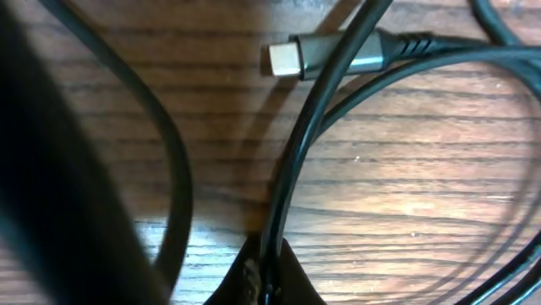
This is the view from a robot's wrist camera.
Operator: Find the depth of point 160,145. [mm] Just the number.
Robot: 77
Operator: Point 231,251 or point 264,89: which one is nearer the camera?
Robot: point 264,89
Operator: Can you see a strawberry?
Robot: nope
